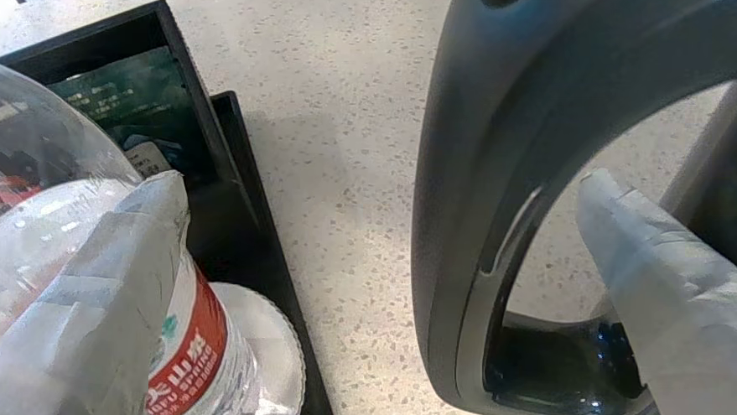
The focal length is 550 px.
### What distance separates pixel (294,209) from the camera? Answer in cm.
31.6 centimetres

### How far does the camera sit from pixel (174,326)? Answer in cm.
15.6 centimetres

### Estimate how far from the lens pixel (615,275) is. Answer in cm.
12.1 centimetres

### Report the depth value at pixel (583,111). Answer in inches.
2.6 inches

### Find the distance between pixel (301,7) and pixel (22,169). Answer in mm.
366 millimetres

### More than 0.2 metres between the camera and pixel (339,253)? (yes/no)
Yes

